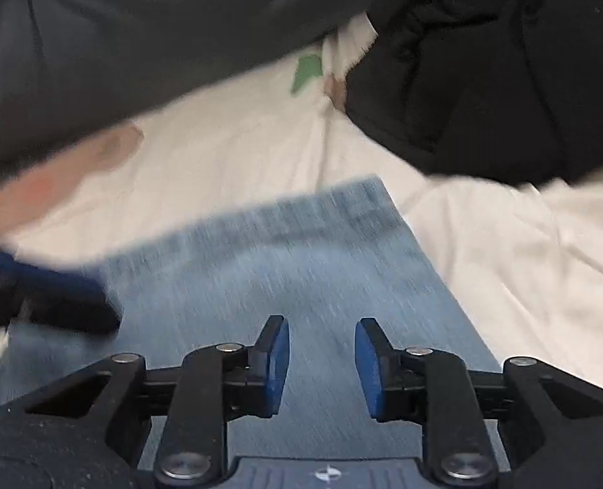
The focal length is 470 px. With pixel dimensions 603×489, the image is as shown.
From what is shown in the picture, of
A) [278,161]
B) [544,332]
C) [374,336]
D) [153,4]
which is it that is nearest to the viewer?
[374,336]

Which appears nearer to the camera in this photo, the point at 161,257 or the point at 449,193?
the point at 161,257

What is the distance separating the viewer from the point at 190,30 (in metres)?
0.399

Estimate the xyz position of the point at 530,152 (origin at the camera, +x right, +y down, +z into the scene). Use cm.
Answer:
(13.4, -5.3, 25.4)

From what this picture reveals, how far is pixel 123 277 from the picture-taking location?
0.227 metres

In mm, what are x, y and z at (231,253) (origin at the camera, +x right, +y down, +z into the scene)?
(-33, 4, 224)

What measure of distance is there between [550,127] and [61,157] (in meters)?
0.425

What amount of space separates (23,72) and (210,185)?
254 mm

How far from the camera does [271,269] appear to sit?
0.215 meters

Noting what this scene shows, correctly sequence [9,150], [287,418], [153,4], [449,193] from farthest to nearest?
1. [9,150]
2. [153,4]
3. [449,193]
4. [287,418]

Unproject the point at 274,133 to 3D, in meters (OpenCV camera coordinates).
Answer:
(-0.021, -0.084, 0.355)

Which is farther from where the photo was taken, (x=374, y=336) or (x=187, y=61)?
(x=187, y=61)

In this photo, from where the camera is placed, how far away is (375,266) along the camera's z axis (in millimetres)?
206

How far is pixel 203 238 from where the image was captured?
9.04 inches

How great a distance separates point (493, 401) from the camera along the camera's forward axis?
0.288 ft

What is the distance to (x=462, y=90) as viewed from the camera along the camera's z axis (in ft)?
0.937

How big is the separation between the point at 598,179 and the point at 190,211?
263 millimetres

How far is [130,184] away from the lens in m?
0.362

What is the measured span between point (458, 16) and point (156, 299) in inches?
11.04

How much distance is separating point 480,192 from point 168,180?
0.225 meters

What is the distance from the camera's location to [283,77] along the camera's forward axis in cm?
41.4

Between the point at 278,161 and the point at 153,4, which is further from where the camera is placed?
the point at 153,4

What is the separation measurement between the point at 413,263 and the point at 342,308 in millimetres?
38
